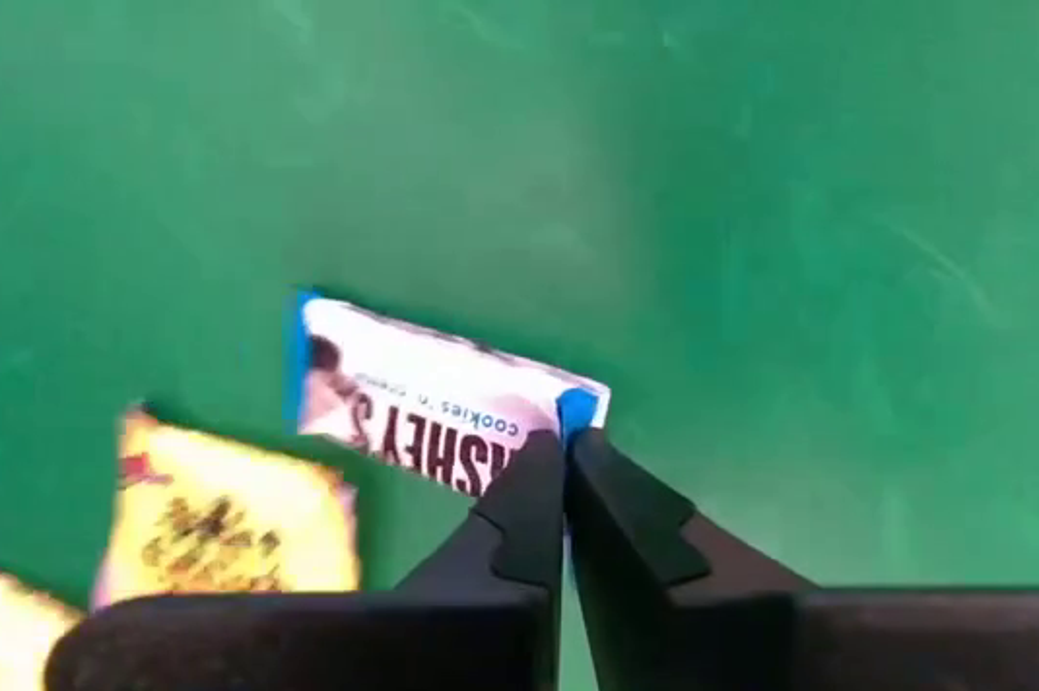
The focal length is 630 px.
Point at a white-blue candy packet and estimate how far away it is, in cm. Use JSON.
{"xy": [432, 400], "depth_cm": 13.8}
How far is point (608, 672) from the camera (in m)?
0.08
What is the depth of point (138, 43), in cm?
14.4
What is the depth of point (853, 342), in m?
0.12
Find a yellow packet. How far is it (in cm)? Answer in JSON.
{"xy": [234, 513], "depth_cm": 14.6}
